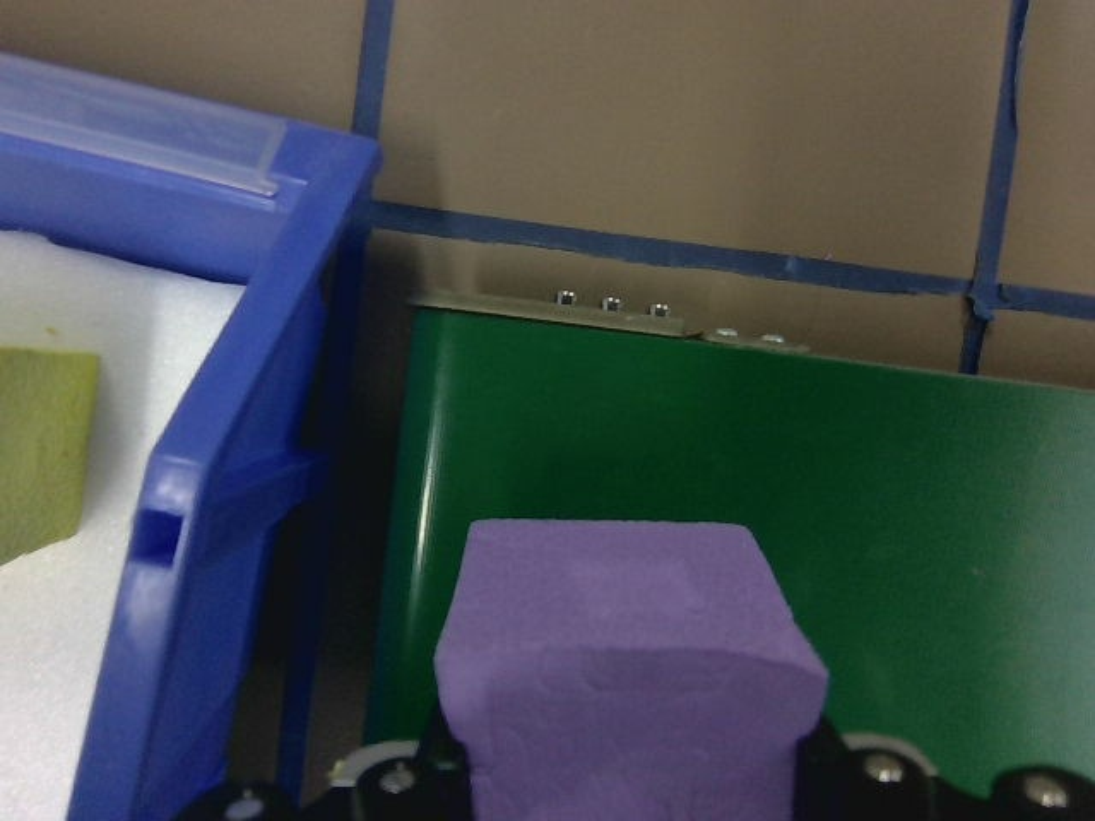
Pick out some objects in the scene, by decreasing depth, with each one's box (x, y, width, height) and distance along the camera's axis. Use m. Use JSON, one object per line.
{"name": "white foam sheet", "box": [0, 233, 243, 588], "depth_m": 0.256}
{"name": "yellow-green sponge block", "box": [0, 347, 99, 217], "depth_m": 0.227}
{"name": "blue plastic bin", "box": [0, 55, 378, 766], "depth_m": 0.226}

